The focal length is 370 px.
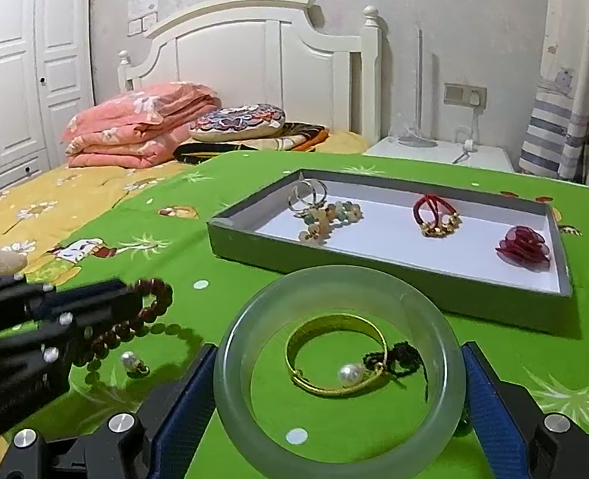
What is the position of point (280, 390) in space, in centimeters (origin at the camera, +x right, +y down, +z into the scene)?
(-0.9, 8.2, 18.9)

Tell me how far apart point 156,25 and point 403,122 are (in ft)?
4.69

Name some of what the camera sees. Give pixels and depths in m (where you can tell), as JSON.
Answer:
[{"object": "pale green bangle", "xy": [339, 387]}, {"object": "small pearl pendant", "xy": [132, 361], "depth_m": 0.205}, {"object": "red flower", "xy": [524, 247], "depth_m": 0.259}, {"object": "shallow grey tray", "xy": [457, 288], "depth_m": 0.215}, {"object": "red cord bracelet", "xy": [435, 215]}]

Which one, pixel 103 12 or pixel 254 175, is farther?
pixel 103 12

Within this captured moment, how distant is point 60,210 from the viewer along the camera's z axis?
1029 mm

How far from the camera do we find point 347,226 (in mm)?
354

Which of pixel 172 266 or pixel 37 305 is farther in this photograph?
pixel 172 266

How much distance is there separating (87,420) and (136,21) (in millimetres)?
2310

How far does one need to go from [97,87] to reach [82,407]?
260.6 centimetres

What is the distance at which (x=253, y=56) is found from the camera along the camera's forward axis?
1548 mm

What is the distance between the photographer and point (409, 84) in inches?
53.00

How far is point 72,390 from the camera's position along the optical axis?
0.19m

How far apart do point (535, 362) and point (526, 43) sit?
55.33 inches

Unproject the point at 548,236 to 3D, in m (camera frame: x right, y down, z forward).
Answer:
(0.236, -0.005, 0.285)

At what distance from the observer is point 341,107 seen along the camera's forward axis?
148.4cm

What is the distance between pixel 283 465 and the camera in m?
0.08

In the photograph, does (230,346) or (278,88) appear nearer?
(230,346)

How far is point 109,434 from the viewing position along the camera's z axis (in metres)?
0.07
